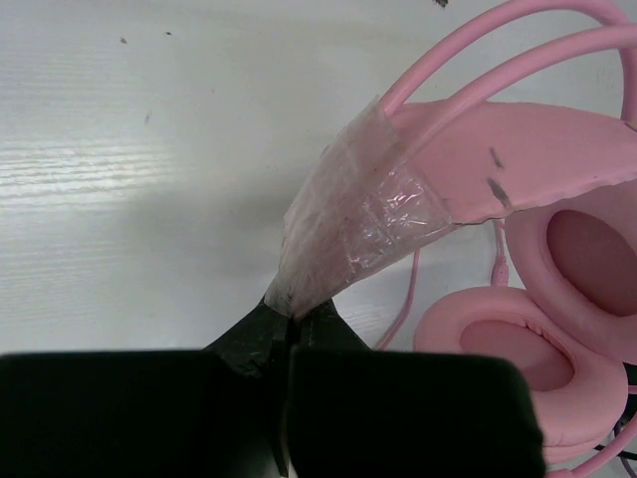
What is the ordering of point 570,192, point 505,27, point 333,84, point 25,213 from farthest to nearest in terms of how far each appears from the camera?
1. point 505,27
2. point 333,84
3. point 25,213
4. point 570,192

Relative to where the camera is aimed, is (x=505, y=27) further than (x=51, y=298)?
Yes

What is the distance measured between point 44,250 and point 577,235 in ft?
1.01

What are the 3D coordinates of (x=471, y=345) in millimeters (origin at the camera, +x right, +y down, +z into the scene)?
(82, 55, 210)

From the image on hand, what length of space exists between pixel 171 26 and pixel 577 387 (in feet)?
1.07

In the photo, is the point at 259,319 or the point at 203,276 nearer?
the point at 259,319

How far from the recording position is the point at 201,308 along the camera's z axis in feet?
0.98

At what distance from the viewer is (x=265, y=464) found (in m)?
0.07

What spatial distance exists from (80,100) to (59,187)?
59 millimetres

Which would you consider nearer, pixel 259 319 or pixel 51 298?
pixel 259 319

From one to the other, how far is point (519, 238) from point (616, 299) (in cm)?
5.0

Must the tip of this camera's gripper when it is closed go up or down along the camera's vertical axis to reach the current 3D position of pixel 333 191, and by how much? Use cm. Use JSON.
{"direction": "up", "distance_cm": 2.9}

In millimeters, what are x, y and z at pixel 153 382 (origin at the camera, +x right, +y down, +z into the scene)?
(-14, 12, 32)

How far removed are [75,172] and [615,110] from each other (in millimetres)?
580

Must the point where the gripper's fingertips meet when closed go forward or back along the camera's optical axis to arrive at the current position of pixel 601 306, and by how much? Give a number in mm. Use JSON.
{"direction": "forward", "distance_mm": 38}

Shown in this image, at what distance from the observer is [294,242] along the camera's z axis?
10.5cm

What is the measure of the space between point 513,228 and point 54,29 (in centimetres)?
30.1

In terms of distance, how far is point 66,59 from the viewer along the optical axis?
248 millimetres

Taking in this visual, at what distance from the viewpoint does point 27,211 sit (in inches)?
9.78

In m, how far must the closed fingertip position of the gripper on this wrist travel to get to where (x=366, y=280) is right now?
0.21

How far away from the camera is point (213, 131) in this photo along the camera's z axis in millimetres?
289

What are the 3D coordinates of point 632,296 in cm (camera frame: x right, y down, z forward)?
(13.8, 2.4, 17.0)

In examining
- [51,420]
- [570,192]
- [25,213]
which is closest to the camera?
[51,420]

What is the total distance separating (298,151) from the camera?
0.32 metres

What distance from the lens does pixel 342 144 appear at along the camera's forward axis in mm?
104

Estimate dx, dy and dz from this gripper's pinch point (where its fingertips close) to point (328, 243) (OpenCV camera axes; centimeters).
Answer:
(0.9, -1.6, -5.3)

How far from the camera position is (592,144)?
0.334 feet
